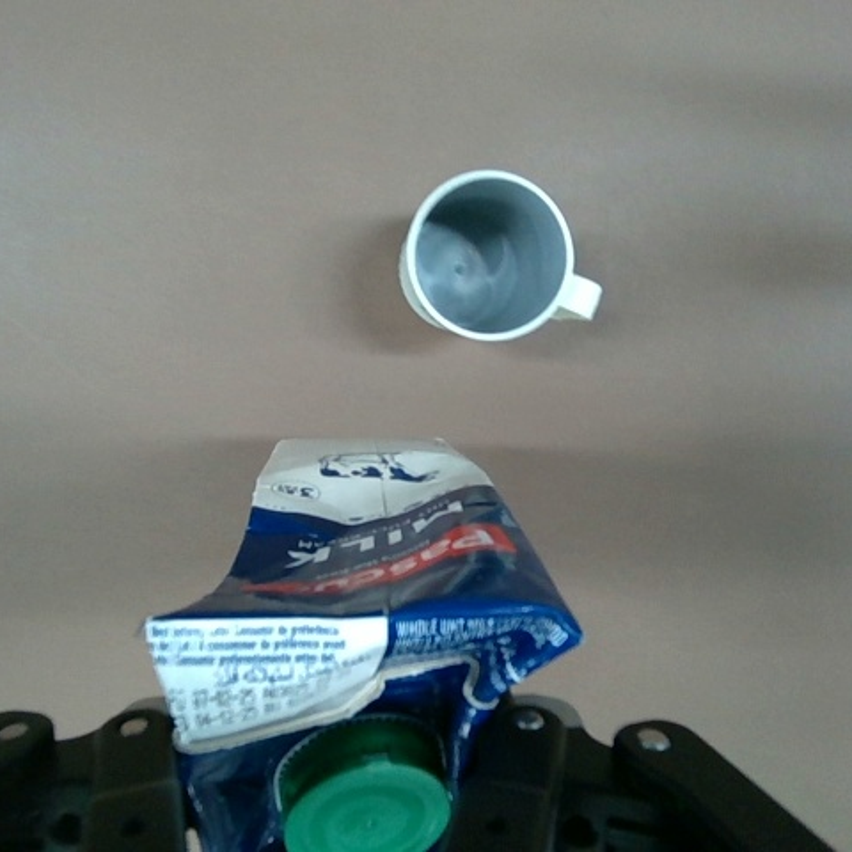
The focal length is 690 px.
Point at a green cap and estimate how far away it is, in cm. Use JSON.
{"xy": [364, 822], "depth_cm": 11.2}
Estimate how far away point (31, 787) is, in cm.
10.0
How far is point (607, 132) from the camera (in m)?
0.422
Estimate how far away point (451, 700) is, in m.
0.116
